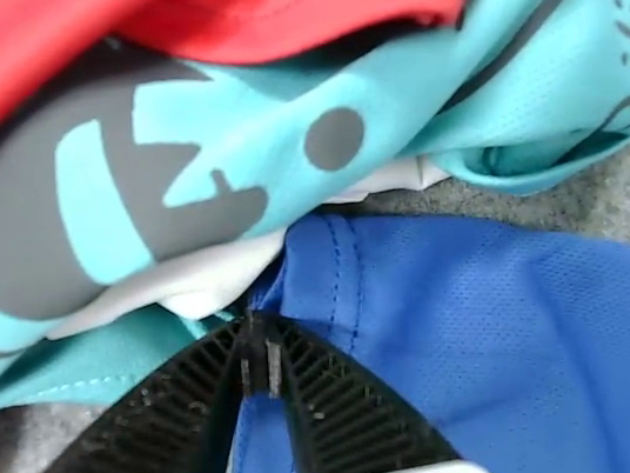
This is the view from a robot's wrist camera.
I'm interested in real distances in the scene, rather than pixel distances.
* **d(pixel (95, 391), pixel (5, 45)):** 7.6 cm
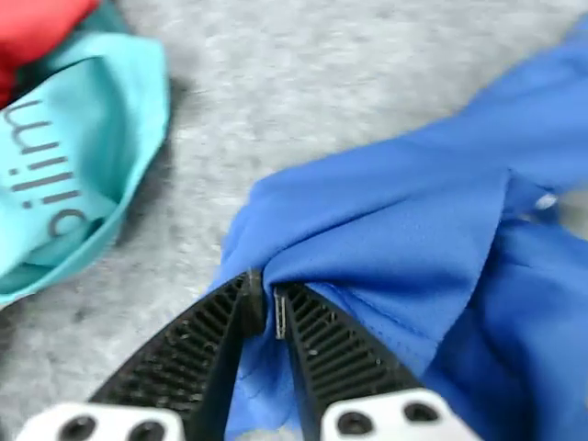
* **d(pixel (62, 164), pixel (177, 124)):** 5.7 cm
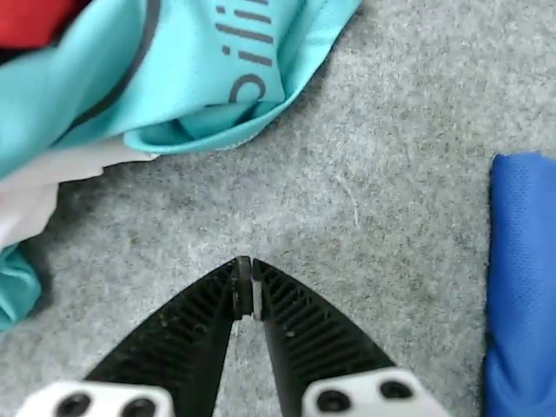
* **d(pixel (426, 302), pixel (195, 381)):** 11.1 cm
